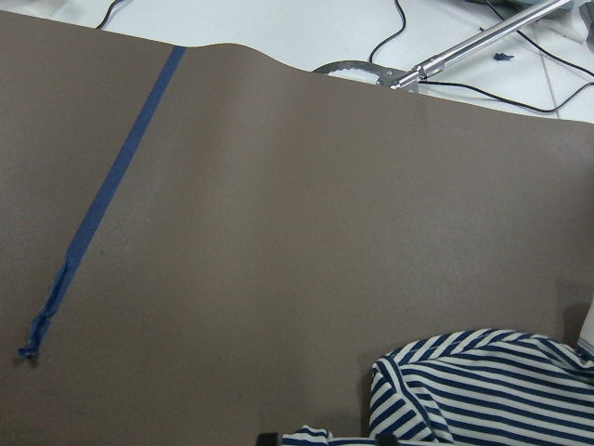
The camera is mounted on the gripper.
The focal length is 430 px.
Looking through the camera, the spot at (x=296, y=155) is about 300 millimeters away.
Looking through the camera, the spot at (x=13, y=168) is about 266 millimeters away.
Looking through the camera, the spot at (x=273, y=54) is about 535 millimeters away.
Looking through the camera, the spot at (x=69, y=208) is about 255 millimeters away.
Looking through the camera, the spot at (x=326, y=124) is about 320 millimeters away.
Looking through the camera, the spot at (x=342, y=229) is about 271 millimeters away.
